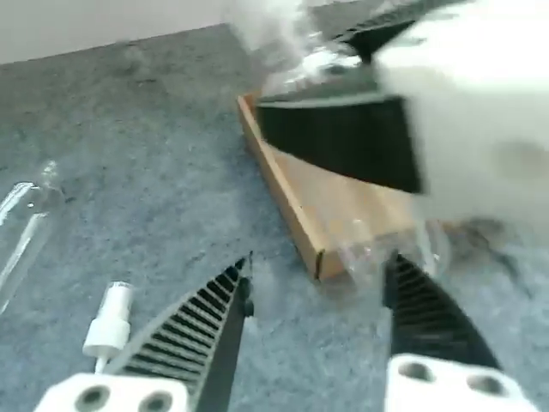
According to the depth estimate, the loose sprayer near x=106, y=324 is two hundred twenty-one millimetres from the camera.
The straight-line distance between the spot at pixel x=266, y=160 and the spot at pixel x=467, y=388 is two hundred five millimetres.
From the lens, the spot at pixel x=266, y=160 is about two hundred sixty-two millimetres away.
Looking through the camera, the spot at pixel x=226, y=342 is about one hundred one millimetres away.
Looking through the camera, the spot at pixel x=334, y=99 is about ninety-four millimetres away.
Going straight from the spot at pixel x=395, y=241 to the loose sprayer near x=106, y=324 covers one hundred seventy-six millimetres.
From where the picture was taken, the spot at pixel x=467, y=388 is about seventy-two millimetres away.
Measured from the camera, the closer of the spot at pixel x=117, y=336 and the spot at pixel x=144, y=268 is the spot at pixel x=117, y=336.
